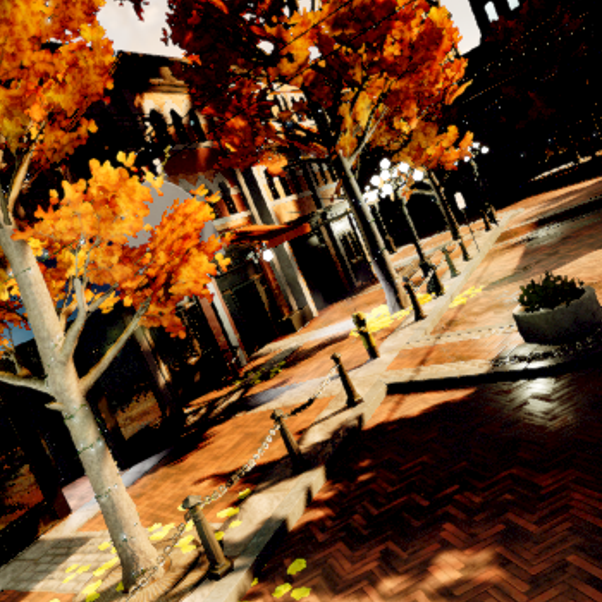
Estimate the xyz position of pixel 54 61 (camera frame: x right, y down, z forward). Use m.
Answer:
(-2.36, -2.28, 5.01)

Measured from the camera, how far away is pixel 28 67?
515cm

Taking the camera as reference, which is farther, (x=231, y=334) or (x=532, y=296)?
(x=231, y=334)

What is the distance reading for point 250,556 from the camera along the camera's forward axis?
5457mm

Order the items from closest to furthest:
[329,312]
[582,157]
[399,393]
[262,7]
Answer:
[399,393] < [262,7] < [329,312] < [582,157]

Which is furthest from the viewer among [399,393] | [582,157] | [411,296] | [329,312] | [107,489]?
[582,157]

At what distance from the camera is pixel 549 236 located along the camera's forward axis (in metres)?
17.4

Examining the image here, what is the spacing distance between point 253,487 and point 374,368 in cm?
393

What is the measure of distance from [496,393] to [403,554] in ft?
11.0

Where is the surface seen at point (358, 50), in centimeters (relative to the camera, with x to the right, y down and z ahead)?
(112, -535, 1237)

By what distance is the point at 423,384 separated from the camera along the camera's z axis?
880cm

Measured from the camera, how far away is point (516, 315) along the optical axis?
836 centimetres

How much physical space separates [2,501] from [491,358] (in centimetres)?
776

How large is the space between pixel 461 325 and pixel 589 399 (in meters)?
4.98

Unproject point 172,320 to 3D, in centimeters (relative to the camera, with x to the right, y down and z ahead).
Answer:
(-131, 21, 539)

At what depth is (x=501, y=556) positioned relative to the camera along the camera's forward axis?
4.53 metres

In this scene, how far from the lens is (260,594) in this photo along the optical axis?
505 cm

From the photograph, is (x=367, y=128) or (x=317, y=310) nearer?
(x=367, y=128)

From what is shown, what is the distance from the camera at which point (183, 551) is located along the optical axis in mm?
6039

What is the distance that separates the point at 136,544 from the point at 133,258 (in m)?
3.05

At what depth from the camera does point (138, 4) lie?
629 inches

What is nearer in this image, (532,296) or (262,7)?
(532,296)

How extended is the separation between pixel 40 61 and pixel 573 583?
6047mm
